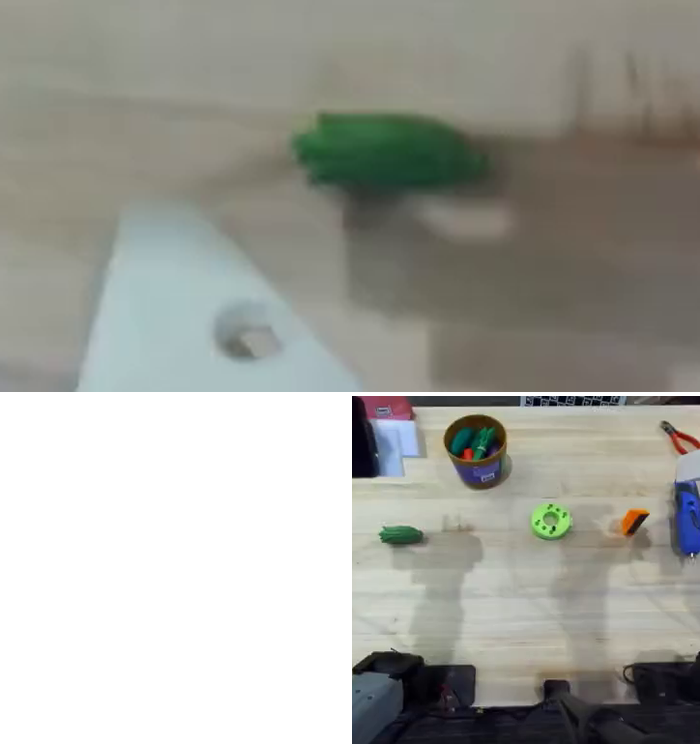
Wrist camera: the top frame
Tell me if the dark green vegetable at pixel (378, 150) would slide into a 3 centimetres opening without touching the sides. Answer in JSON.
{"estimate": false}
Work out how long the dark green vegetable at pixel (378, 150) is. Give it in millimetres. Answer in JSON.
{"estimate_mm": 99}
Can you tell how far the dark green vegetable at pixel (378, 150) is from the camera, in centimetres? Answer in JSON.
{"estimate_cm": 45.4}
